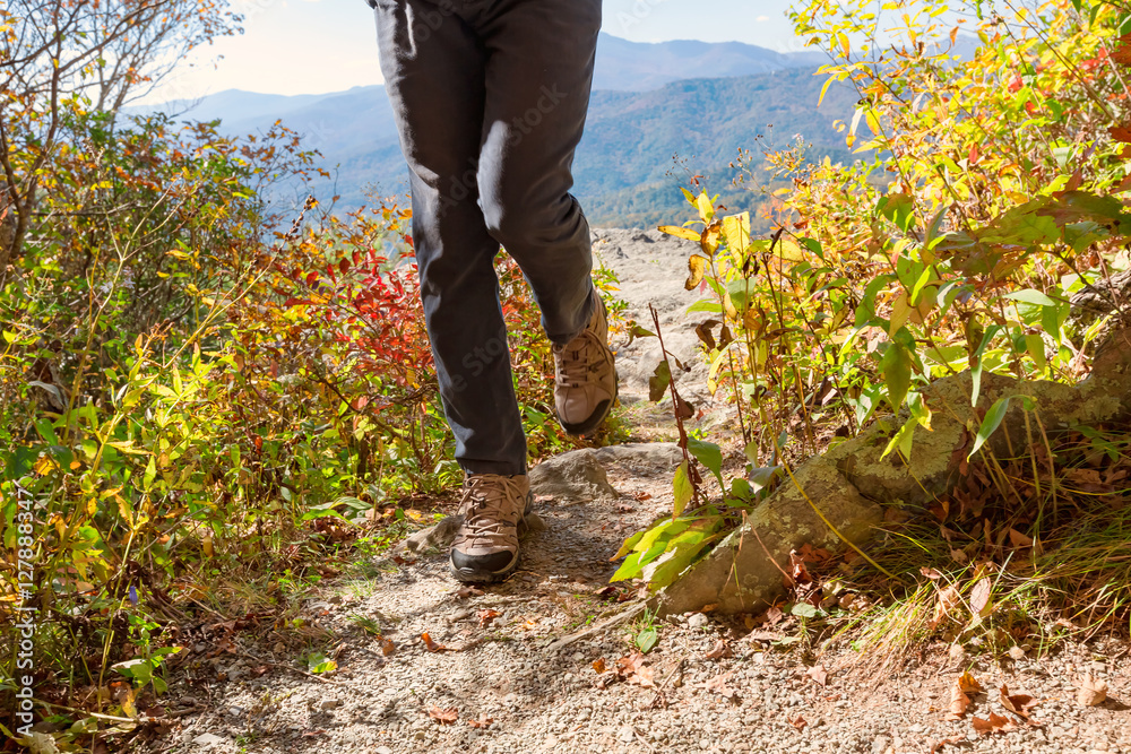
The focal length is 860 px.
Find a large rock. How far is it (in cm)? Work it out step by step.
Pixel: (572, 478)
Endpoints: (531, 475), (619, 493)
Apparent span = √((619 − 531)² + (493 − 475)²) = 90 px
Actual span ≈ 18.1 cm
Depth = focal length × actual span ÷ apparent span = 860 × 18.1 ÷ 90 = 173.0 cm
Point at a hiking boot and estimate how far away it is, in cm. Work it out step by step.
Pixel: (586, 377)
Endpoints: (577, 434), (595, 291)
Apparent span = √((595 − 577)² + (434 − 291)²) = 144 px
Actual span ≈ 25.2 cm
Depth = focal length × actual span ÷ apparent span = 860 × 25.2 ÷ 144 = 150.5 cm
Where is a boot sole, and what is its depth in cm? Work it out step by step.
Pixel: (493, 574)
Endpoints: (463, 582), (533, 511)
Apparent span = √((533 − 463)² + (582 − 511)²) = 100 px
Actual span ≈ 15.4 cm
Depth = focal length × actual span ÷ apparent span = 860 × 15.4 ÷ 100 = 132.4 cm
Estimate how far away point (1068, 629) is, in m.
0.943
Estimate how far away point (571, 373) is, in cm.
149.2
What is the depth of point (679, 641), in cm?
109.9
